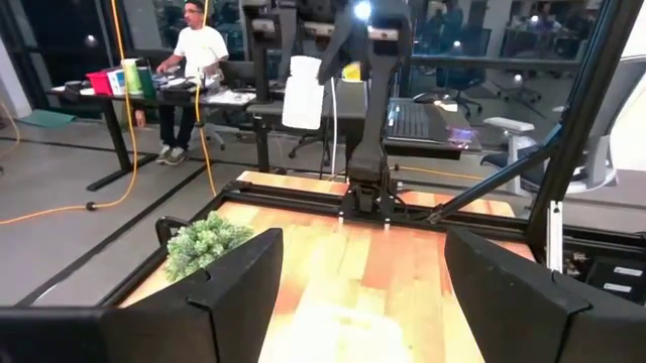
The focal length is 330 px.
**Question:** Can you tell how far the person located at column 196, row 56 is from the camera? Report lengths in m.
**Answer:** around 2.50 m

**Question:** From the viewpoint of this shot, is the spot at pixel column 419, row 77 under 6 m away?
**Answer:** yes

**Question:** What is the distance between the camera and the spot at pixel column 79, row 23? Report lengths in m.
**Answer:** around 4.13 m

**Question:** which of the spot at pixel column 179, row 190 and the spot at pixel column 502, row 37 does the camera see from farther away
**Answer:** the spot at pixel column 502, row 37

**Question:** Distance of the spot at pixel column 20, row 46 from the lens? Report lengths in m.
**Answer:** around 4.29 m

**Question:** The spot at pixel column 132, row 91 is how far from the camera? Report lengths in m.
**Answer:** around 2.33 m

